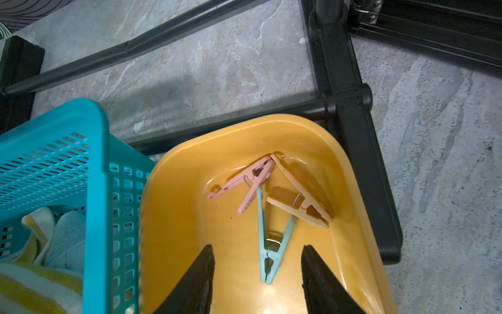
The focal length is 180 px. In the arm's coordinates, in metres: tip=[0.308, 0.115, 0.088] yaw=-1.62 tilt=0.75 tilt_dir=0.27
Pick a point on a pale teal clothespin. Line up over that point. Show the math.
Pale teal clothespin: at (269, 272)
Going straight down, the gripper lands at: (280, 232)
Offset right in the image: about -0.012 m
Offset up in the image: about -0.035 m
Image right, in the arm's axes = (cos(yaw), sin(yaw)) = (cos(-1.62), sin(-1.62)) = (-0.049, -0.999)
Image up, in the arm's axes = (-sin(yaw), cos(yaw)) = (0.999, -0.049)
Move = offset right * image right + offset up * image up = -0.012 * (-0.049, -0.999) + (-0.035) * (0.999, -0.049) = (-0.034, 0.014) m
Goal = tip + move = (0.308, 0.115) + (-0.034, 0.014) = (0.274, 0.129) m
Length of the move = sqrt((-0.034)^2 + 0.014^2) = 0.037 m
Lined up to begin with (within 0.02 m)? 0.037 >= 0.02, so no
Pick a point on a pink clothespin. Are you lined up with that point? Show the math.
Pink clothespin: at (257, 172)
Going straight down, the gripper lands at: (280, 232)
Offset right in the image: about -0.022 m
Offset up in the image: about 0.054 m
Image right, in the arm's axes = (cos(yaw), sin(yaw)) = (cos(-1.62), sin(-1.62)) = (-0.049, -0.999)
Image up, in the arm's axes = (-sin(yaw), cos(yaw)) = (0.999, -0.049)
Move = offset right * image right + offset up * image up = -0.022 * (-0.049, -0.999) + 0.054 * (0.999, -0.049) = (0.055, 0.019) m
Goal = tip + move = (0.308, 0.115) + (0.055, 0.019) = (0.363, 0.134) m
Length of the move = sqrt(0.055^2 + 0.019^2) = 0.058 m
Lined up (within 0.02 m)? 0.058 >= 0.02, so no
